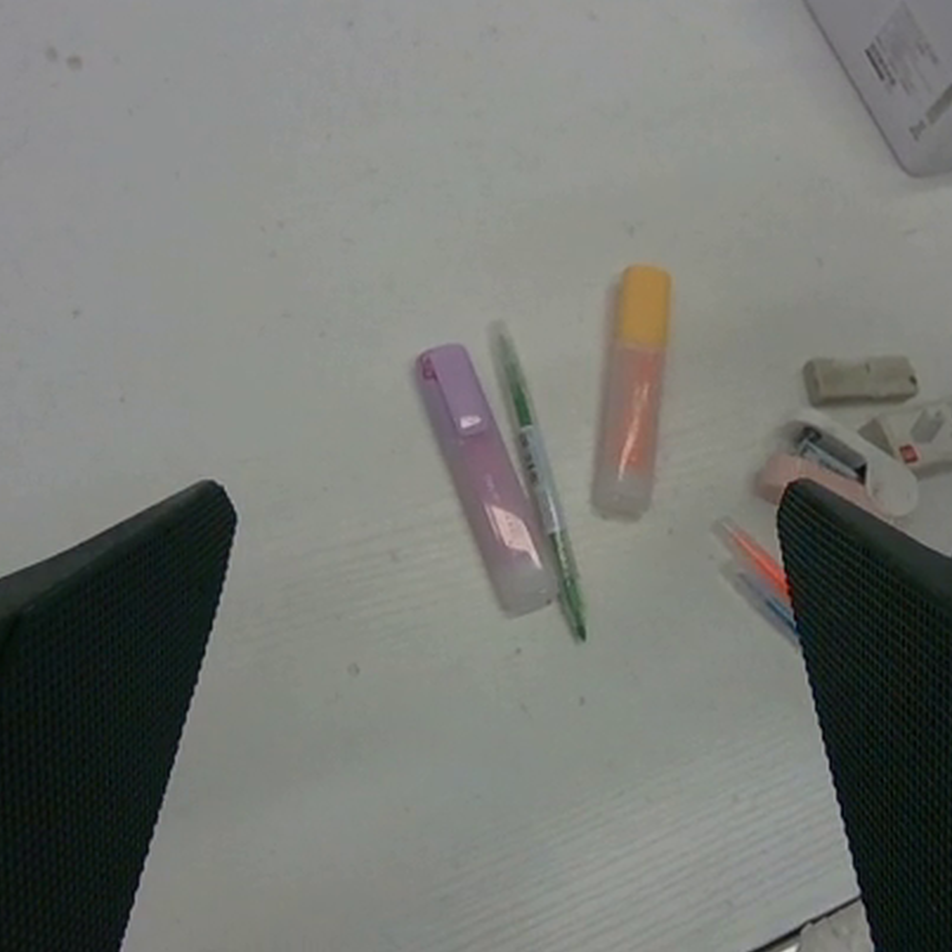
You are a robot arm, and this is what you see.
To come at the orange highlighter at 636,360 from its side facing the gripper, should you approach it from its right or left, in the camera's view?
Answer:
left
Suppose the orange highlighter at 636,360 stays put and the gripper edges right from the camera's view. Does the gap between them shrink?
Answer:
yes
